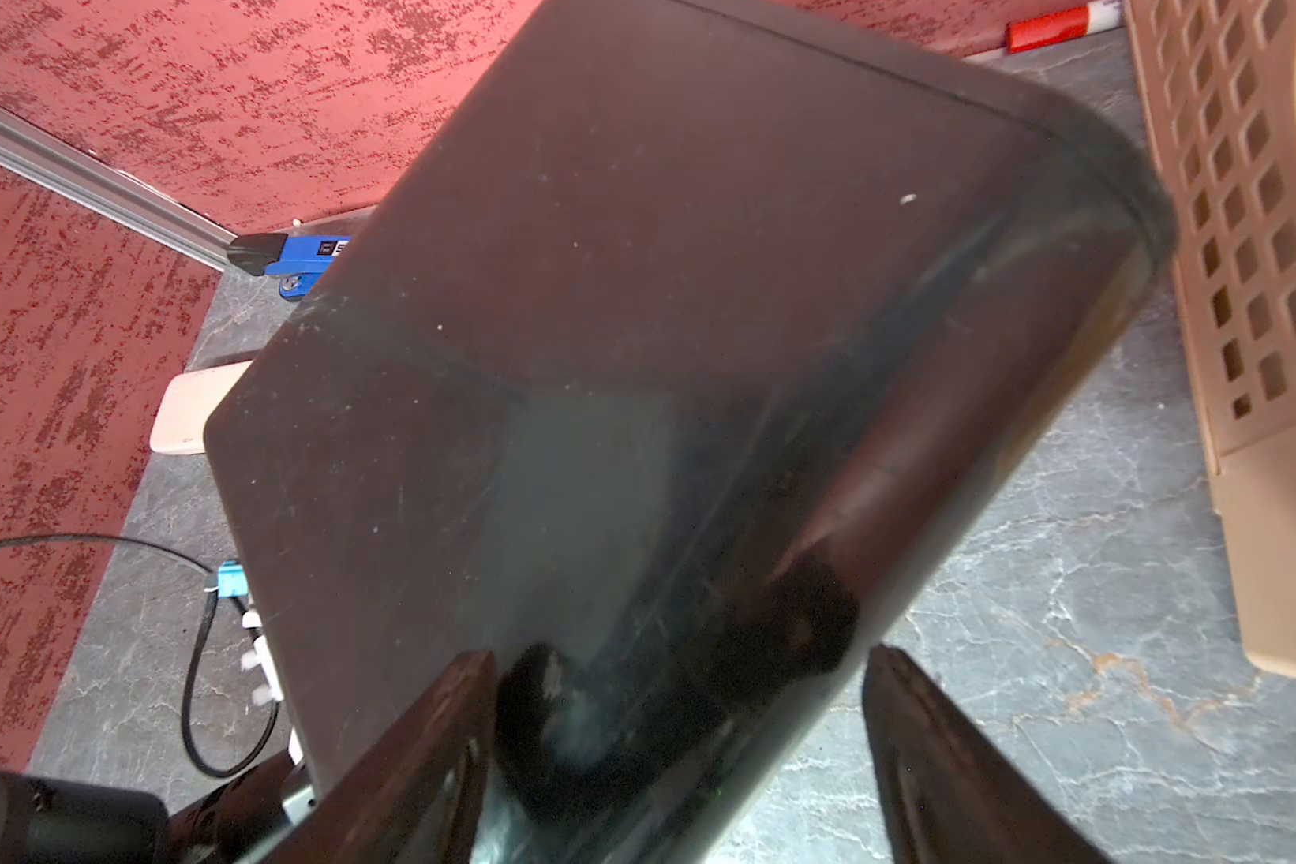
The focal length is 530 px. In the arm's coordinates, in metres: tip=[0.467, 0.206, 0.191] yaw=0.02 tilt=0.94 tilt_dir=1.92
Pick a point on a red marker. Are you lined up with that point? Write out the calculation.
Red marker: pixel (1062, 24)
Where the gripper would land if it went straight down: (677, 683)
Gap right in the picture: about 0.159 m
Gap up in the picture: about 0.299 m
Picture right, in the arm's axes = (cos(yaw), sin(yaw)) = (cos(0.02), sin(0.02)) = (1.000, 0.020)
Picture up, in the arm's axes = (-sin(yaw), cos(yaw)) = (-0.020, 1.000)
Move = gap right * picture right + gap up * picture up = 0.159 * (1.000, 0.020) + 0.299 * (-0.020, 1.000) = (0.153, 0.302) m
Target = tip + move = (0.467, 0.206) + (0.153, 0.302) = (0.620, 0.508) m
Distance to move = sqrt(0.153^2 + 0.302^2) = 0.339 m
Lined up (within 0.02 m)? 0.339 >= 0.02, so no
